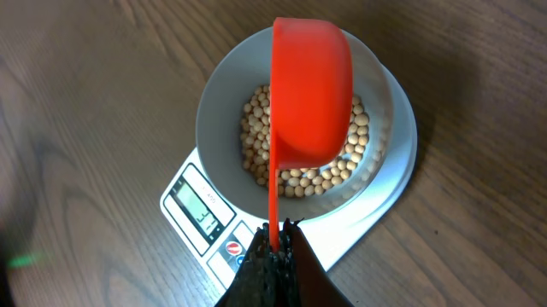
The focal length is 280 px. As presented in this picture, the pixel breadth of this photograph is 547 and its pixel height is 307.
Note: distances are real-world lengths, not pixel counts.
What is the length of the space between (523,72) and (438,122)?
0.204 ft

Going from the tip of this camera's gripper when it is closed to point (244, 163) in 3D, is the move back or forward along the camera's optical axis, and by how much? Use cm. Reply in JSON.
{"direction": "forward", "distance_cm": 10.8}

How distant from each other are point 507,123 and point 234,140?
7.53 inches

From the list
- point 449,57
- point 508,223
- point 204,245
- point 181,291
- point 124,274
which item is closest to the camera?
point 508,223

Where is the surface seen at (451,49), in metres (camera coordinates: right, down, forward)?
(0.137, -0.078, 0.209)

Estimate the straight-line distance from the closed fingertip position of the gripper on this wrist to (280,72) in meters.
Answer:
0.063

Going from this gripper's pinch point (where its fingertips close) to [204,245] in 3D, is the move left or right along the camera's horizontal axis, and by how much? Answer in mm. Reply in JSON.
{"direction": "left", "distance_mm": 58}

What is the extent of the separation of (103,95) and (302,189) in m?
0.292

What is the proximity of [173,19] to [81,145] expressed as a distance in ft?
0.634

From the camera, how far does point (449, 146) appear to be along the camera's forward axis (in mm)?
200

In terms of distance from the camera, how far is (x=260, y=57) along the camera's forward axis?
18.6 centimetres

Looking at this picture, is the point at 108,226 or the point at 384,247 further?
the point at 108,226

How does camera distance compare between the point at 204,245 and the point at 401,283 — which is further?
the point at 204,245

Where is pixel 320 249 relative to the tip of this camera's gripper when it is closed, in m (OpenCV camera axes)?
(0.037, 0.036, 0.106)

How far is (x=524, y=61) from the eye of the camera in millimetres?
191

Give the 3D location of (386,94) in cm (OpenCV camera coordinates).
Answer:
(5.9, -3.0, 14.1)

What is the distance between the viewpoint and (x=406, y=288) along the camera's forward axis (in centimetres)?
19.8

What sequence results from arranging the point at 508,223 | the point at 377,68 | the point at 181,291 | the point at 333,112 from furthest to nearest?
the point at 181,291 > the point at 508,223 > the point at 377,68 > the point at 333,112

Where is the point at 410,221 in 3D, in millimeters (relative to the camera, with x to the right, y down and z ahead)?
(103, 51, 203)

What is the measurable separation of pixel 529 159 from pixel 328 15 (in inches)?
7.39

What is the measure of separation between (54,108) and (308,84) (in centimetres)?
41.8

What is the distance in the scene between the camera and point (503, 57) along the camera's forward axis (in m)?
0.196

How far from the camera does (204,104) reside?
7.20 inches

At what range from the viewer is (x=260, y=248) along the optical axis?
0.083 meters

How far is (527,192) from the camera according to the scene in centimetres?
18.1

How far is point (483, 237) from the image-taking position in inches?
7.32
